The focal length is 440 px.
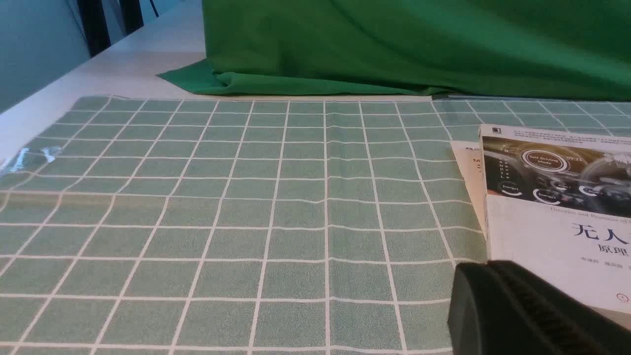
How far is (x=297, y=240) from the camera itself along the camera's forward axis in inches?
14.66

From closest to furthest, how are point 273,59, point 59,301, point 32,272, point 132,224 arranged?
1. point 59,301
2. point 32,272
3. point 132,224
4. point 273,59

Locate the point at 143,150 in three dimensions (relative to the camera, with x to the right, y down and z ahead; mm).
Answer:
(-196, -36, 502)

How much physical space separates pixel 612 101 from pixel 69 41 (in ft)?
5.170

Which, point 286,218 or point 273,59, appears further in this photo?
point 273,59

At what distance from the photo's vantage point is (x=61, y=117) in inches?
22.60

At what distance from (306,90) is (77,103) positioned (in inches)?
12.54

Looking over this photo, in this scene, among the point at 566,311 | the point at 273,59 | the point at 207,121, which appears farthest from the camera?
the point at 273,59

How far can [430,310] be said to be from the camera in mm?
310

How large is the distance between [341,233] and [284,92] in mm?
331

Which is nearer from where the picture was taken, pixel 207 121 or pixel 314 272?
pixel 314 272

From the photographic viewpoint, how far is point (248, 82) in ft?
2.122

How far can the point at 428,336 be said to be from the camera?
0.958 feet

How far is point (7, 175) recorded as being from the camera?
0.452m

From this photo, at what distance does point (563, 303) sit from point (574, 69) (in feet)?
2.085

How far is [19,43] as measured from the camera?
4.273 feet

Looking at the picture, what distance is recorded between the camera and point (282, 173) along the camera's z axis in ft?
1.521

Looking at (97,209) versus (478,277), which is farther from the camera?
(97,209)

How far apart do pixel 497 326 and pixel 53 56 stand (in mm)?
1678

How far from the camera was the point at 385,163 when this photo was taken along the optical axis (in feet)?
1.588

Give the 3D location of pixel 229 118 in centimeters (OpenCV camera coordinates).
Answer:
(-11.4, -8.5, 58.2)

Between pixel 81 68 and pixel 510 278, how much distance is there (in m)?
0.798

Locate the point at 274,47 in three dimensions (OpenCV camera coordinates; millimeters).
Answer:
(-62, -196, 642)
